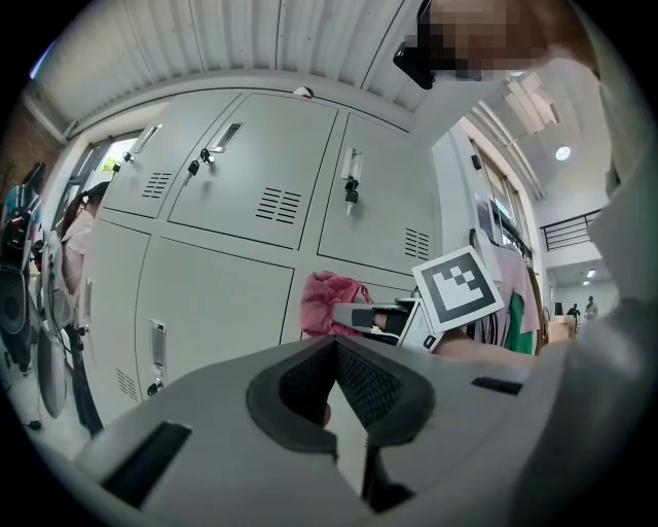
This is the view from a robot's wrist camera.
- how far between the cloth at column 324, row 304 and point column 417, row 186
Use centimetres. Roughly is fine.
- 36 cm
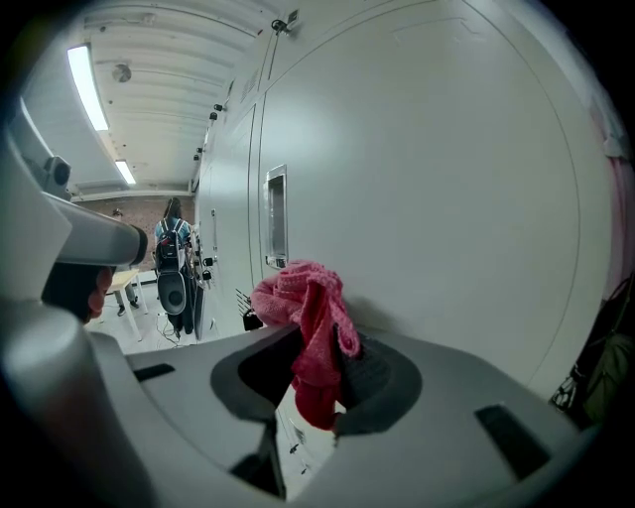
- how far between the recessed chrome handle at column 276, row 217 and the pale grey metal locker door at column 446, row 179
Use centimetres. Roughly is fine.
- 14 cm
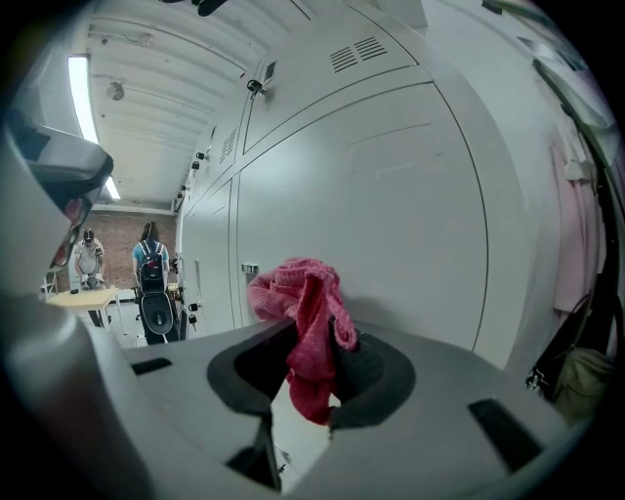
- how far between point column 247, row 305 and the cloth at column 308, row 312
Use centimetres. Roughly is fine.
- 13 cm
